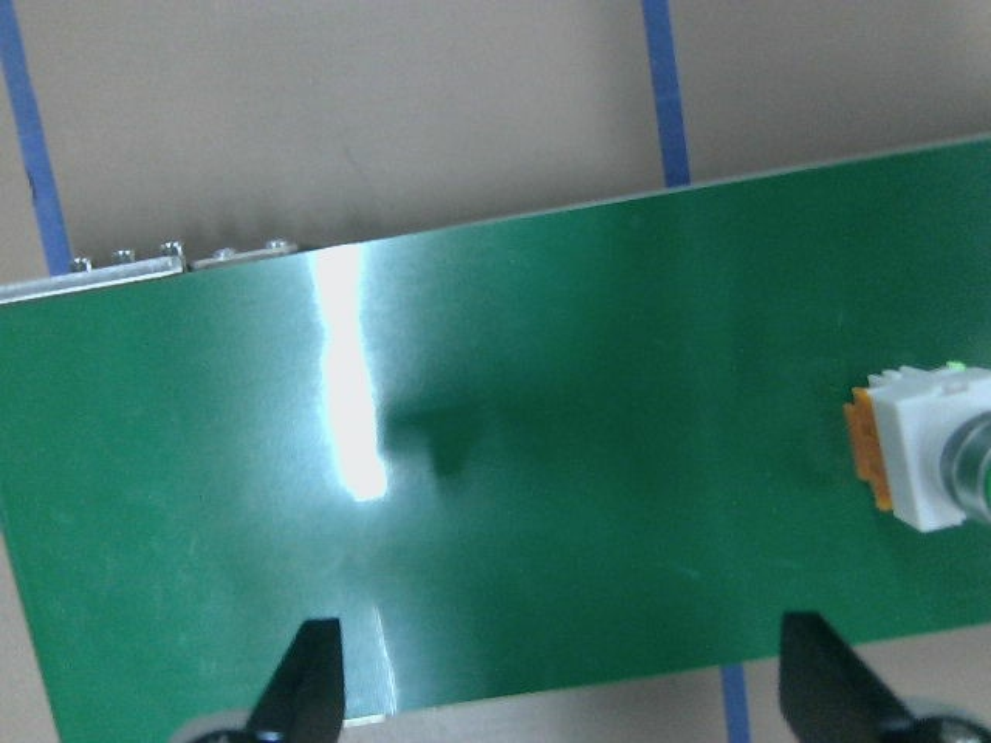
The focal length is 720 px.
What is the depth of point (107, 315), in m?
0.221
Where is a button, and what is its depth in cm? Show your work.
Location: (929, 455)
Endpoints: (917, 369), (917, 530)
Span in pixels = 530 - 369 = 161 px
Physical span ≈ 4.8 cm
Depth = focal length * physical span / span in pixels = 720 * 4.8 / 161 = 21.5 cm
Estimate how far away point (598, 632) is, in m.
0.239
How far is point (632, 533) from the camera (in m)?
0.234
